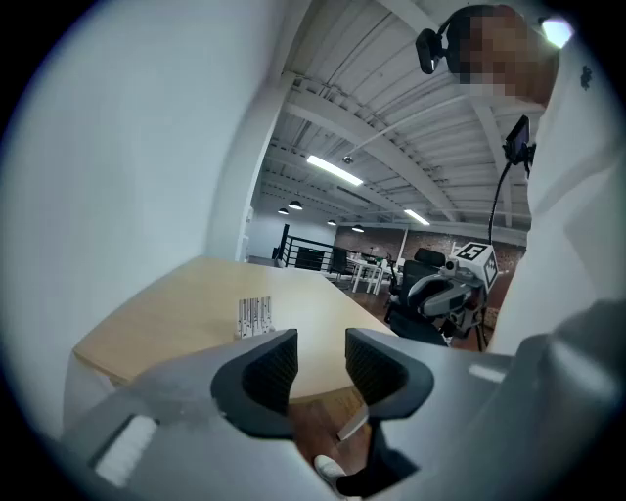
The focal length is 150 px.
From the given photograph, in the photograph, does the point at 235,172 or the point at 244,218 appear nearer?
the point at 235,172

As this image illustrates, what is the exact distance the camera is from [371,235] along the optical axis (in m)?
5.067

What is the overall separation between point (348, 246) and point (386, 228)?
1.508 m

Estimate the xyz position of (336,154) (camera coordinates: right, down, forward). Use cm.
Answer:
(47.3, -215.4, 286.4)

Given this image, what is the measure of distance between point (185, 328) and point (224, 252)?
1149 millimetres

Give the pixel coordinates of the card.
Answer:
(255,316)

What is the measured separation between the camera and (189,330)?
0.301m

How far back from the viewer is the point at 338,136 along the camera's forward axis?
2290 mm

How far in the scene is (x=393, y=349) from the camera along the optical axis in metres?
0.068

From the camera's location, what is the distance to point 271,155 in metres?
3.236

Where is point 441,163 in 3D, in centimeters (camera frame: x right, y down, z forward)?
(230.4, -162.0, 196.1)

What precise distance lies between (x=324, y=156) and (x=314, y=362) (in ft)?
12.251

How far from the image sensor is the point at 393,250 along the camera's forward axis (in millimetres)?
4573

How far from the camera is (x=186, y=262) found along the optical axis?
2.405 feet

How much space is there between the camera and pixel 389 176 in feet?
10.038

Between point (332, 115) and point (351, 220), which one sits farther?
point (351, 220)

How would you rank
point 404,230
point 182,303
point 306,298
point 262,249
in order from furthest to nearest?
point 262,249 → point 404,230 → point 306,298 → point 182,303

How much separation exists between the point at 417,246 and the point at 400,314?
12.769 feet
